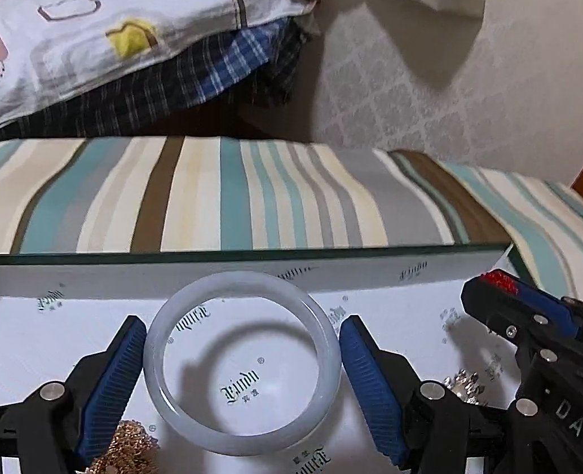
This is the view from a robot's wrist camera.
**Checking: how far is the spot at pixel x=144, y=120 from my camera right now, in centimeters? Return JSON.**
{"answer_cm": 56.8}

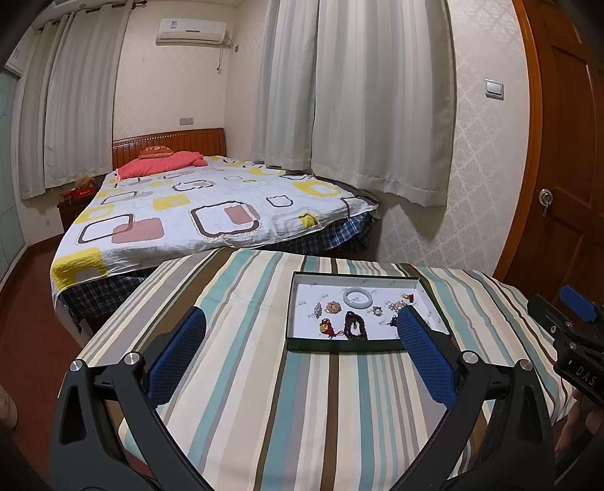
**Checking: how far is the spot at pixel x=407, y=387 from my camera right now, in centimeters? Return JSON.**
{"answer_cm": 30.5}

